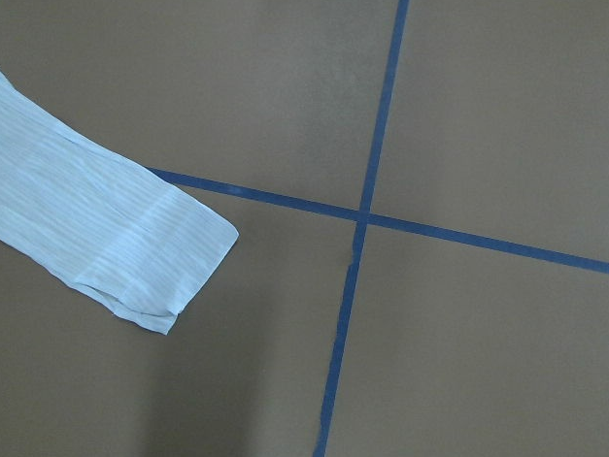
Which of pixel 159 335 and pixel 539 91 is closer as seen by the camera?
pixel 159 335

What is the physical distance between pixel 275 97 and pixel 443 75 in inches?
6.53

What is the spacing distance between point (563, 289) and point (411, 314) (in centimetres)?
14.1

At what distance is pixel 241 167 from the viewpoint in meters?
0.417

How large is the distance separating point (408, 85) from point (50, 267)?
37.0 cm

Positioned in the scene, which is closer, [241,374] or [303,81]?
[241,374]

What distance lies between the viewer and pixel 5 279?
39.4 centimetres

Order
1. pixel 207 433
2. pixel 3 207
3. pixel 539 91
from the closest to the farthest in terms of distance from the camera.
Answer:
pixel 207 433 → pixel 3 207 → pixel 539 91

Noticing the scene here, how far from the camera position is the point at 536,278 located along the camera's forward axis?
0.405 m

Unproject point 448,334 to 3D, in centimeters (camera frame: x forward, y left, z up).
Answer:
(39.5, -12.6, -9.3)

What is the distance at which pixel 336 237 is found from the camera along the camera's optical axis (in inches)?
16.04

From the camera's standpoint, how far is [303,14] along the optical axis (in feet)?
1.464

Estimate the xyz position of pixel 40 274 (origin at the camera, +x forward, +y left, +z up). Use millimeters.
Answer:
(396, 233, -40)

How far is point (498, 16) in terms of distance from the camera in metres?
0.450

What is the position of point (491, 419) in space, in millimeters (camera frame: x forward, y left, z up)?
(383, -160, -163)

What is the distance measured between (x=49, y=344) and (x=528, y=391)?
41.5 centimetres

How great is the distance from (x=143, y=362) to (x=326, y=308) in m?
0.164

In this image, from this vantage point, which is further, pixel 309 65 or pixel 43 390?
pixel 309 65

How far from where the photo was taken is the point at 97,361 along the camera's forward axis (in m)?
0.384

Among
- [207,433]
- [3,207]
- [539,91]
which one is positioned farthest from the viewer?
[539,91]

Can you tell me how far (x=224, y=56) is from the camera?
1.432ft

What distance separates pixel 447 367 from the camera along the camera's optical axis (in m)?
0.390

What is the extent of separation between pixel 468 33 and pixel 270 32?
0.648 ft
